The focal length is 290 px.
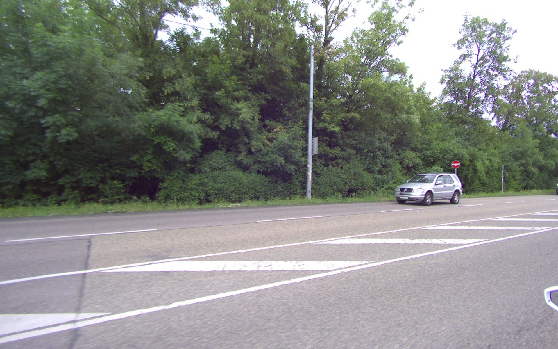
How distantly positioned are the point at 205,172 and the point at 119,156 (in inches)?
135

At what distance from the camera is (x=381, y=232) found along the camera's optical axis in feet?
24.2

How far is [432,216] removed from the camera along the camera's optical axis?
33.7ft

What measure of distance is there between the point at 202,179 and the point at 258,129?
4.95m

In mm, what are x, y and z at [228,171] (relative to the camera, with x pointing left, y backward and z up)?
(2581, -14009, 250)

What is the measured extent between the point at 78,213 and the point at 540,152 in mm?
42839

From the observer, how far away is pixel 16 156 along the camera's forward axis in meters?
10.1

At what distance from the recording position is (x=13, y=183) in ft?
33.0

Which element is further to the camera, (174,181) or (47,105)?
(174,181)

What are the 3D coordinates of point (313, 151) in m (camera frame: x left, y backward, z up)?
(-2.08, -18.59, 1.54)

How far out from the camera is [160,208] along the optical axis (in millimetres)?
11184

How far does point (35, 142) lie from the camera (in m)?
10.2

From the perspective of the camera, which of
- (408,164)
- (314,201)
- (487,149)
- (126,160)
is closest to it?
(126,160)

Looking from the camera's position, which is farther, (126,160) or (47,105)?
(126,160)

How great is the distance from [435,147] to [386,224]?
1711 cm

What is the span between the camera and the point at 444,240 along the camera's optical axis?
658 cm

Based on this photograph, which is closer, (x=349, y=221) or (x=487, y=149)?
(x=349, y=221)

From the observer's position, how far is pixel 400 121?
21734 mm

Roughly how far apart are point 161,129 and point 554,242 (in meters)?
12.4

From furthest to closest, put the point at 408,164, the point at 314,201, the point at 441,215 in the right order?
the point at 408,164 > the point at 314,201 > the point at 441,215

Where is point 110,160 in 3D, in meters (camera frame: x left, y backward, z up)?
(6.95, -11.61, 0.63)

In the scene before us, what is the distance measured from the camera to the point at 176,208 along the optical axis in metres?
11.3

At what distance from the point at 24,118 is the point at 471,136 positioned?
32.9 meters
